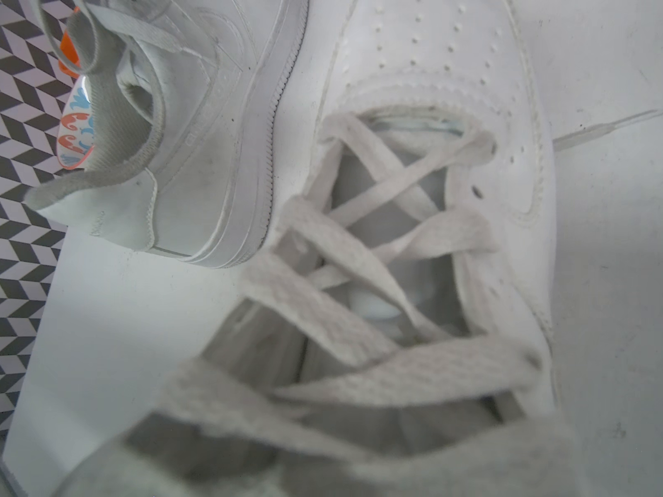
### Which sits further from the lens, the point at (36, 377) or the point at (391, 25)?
the point at (36, 377)

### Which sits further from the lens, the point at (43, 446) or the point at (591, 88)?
the point at (43, 446)

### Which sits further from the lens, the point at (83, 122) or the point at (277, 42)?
the point at (83, 122)

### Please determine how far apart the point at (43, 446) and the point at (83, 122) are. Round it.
34 cm

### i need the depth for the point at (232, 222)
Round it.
19 cm

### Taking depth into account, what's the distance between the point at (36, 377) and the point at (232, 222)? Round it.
40 cm

